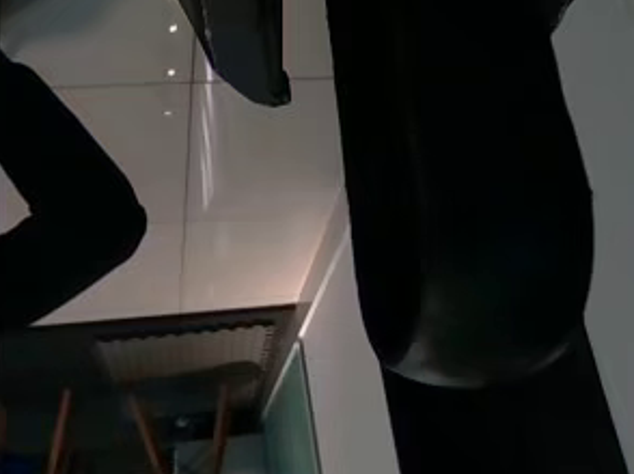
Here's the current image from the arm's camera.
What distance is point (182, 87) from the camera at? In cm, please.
115.0
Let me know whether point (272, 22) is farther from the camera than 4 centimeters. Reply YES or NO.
YES
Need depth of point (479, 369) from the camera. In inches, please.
2.6
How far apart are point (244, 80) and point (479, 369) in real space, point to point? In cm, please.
4.2
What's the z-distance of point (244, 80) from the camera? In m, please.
0.091
